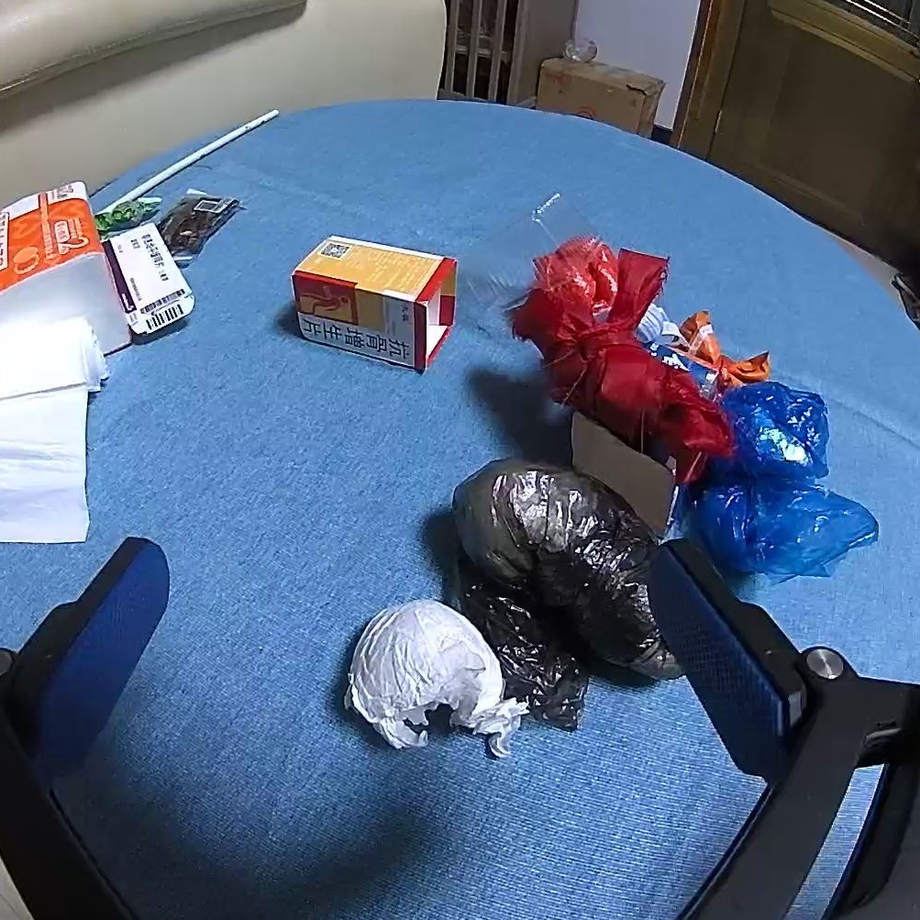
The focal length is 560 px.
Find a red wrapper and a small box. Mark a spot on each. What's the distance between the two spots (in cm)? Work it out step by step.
Red wrapper: at (601, 371), depth ≈ 22.8 cm
Small box: at (377, 301), depth ≈ 29.4 cm
Difference in the image plane ≈ 10.4 cm
Depth difference = 29.4 - 22.8 = 6.6 cm
Distance = √(difference in the image plane² + depth difference²) = √(10.4² + 6.6²) = 12.3 cm
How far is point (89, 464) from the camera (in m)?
0.26
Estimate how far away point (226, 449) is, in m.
0.27
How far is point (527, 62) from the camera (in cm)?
189.2
